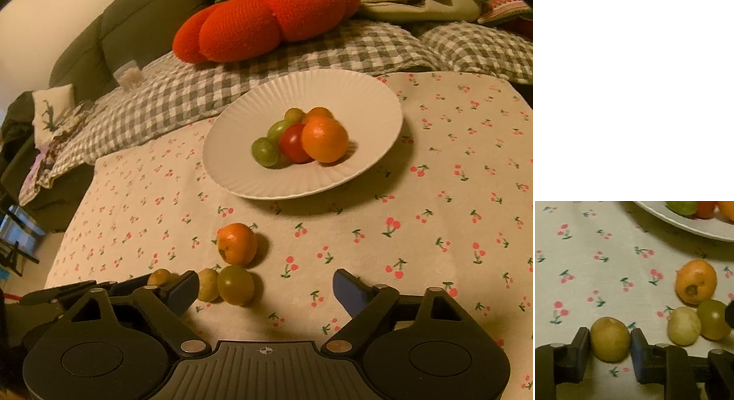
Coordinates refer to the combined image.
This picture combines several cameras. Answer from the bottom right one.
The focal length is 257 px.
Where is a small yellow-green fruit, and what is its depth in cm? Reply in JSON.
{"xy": [610, 344], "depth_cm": 14.5}
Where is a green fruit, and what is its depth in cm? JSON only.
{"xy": [713, 319], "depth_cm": 17.6}
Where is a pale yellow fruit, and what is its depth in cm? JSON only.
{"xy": [684, 326], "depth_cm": 17.0}
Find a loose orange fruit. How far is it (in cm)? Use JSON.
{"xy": [696, 281], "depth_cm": 19.0}
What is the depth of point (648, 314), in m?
0.195
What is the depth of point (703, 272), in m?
0.192
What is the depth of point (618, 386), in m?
0.155
